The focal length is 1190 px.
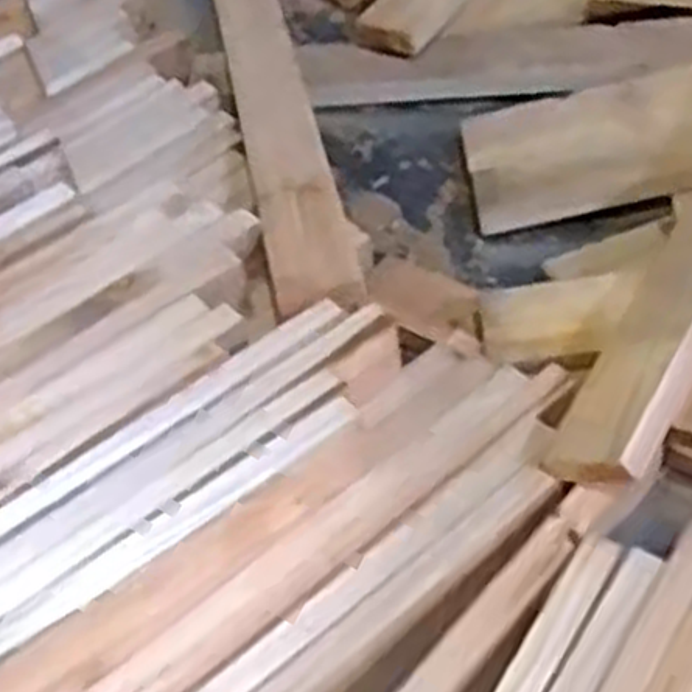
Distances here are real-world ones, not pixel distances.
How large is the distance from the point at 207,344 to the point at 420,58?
36.2cm

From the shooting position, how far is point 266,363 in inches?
25.12

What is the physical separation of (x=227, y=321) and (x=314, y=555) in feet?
0.466

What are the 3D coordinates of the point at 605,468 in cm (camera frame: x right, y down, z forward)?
(12.8, 6.1, 59.2)

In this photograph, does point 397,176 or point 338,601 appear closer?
point 338,601

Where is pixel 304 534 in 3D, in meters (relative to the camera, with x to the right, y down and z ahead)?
(-0.022, 0.098, 0.620)

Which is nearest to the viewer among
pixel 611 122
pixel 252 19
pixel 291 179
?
pixel 291 179

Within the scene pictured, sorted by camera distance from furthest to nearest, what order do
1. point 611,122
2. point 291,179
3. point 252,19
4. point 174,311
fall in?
point 252,19 → point 611,122 → point 291,179 → point 174,311

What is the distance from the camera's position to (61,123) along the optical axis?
0.871 m

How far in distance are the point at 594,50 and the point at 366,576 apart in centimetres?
47.1

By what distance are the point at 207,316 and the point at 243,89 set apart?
9.98 inches

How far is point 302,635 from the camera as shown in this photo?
0.589 m

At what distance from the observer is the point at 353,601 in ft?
1.961

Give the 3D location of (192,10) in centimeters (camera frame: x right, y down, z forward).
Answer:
(-13.3, -28.8, 103.9)

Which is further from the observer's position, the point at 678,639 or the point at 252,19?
the point at 252,19

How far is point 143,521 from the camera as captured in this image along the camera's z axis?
0.588 metres

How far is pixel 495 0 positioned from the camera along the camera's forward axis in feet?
3.122

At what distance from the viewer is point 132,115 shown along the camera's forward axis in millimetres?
880

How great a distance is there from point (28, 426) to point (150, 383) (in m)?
0.068

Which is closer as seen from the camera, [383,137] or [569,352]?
[569,352]

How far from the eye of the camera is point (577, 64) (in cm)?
88.3

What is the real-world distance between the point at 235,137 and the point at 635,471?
1.254 ft

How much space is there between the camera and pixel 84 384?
644mm
